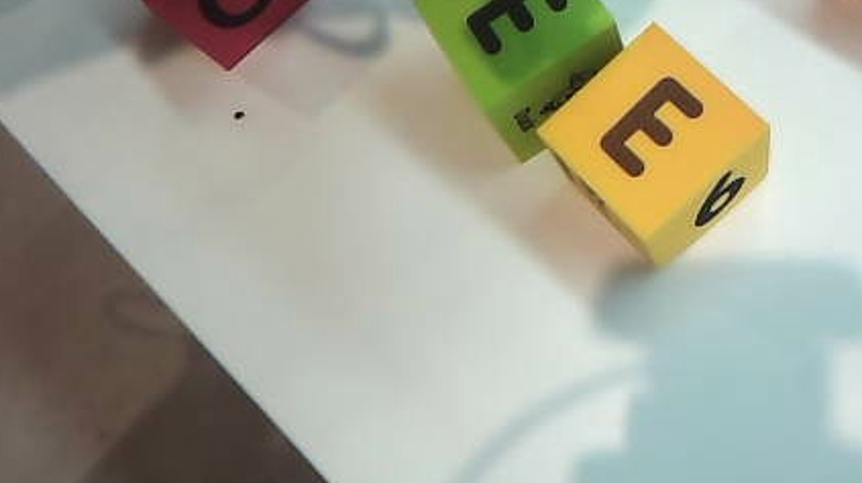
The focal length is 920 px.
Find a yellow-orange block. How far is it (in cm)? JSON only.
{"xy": [667, 149], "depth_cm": 27.5}
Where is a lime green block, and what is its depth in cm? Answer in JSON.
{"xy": [516, 17], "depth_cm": 29.6}
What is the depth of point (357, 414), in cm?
33.1
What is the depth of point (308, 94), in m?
0.367
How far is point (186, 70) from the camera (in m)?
0.383
